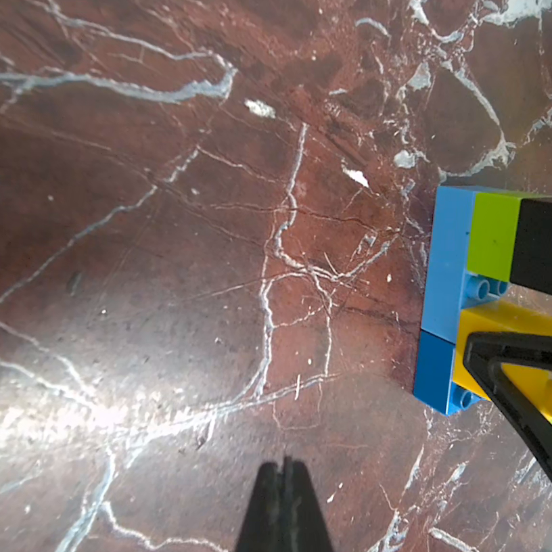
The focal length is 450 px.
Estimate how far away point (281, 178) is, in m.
0.155
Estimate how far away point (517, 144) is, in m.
0.238
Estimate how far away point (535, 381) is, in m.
0.175
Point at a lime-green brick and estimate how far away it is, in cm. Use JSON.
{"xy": [495, 216], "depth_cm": 18.6}
